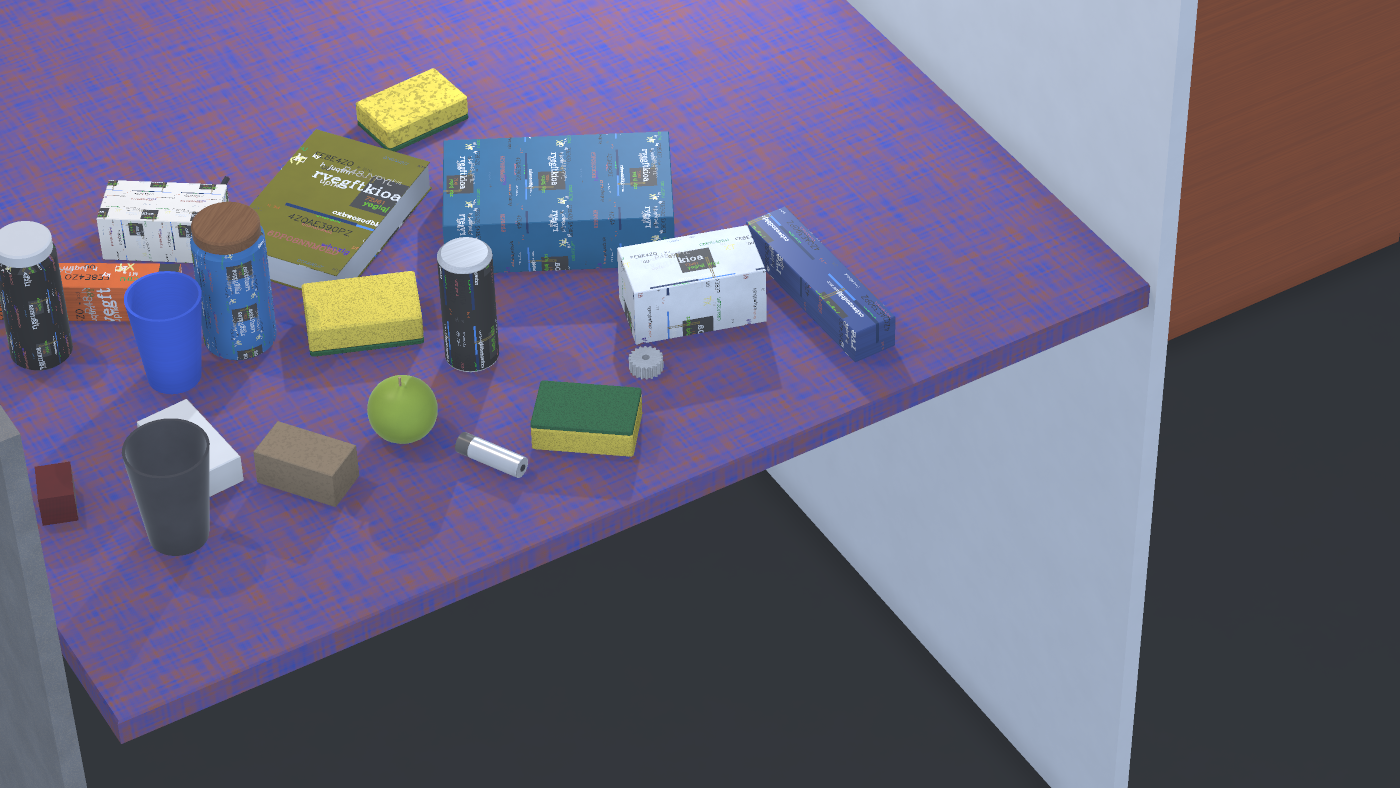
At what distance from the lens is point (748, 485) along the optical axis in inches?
187.53

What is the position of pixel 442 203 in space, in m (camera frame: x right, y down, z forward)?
(-0.264, -0.195, 3.855)

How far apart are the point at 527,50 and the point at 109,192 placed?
20.08 inches

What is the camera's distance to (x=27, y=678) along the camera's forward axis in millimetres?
3292

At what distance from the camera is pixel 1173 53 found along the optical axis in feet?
11.622

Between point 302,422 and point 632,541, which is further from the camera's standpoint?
point 632,541

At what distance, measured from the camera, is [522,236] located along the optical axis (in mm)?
3741

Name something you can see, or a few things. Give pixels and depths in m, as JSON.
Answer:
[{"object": "box", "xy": [152, 219], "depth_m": 3.759}]

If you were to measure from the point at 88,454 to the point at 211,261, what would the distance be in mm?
218

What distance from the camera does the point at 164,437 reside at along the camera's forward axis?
11.367 ft

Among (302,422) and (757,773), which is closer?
(302,422)

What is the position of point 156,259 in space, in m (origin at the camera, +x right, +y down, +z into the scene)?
(-0.548, -0.136, 3.792)

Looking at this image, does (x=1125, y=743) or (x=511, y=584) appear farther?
(x=511, y=584)

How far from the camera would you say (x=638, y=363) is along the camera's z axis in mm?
3647

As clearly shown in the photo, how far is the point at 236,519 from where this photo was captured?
351.5 centimetres

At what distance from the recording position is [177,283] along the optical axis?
3.626 m

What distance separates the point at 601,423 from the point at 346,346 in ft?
0.957

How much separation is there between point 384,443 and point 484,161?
364mm
